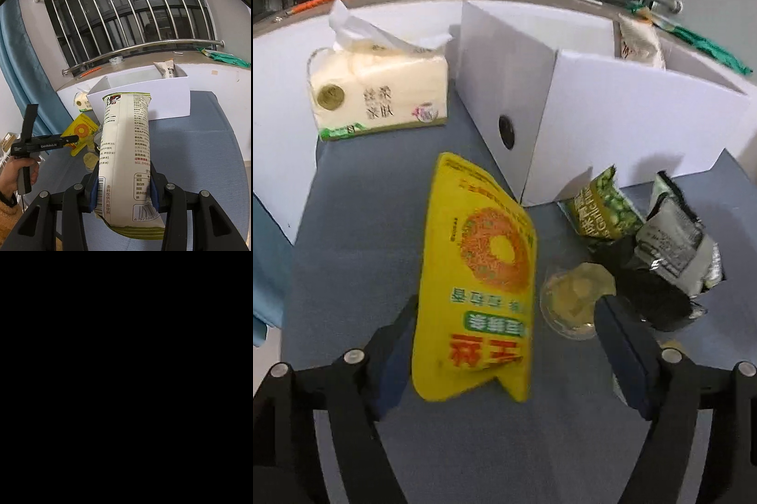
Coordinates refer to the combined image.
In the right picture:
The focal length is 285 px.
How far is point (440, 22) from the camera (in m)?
0.272
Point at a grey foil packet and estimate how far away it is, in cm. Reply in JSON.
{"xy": [676, 251], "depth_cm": 13.3}
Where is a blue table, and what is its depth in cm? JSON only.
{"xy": [358, 237], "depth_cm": 17.5}
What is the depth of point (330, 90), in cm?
19.2
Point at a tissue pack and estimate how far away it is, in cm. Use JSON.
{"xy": [377, 94], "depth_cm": 21.4}
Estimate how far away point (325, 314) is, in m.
0.138
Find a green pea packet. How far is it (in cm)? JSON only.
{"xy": [605, 208], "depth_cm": 17.9}
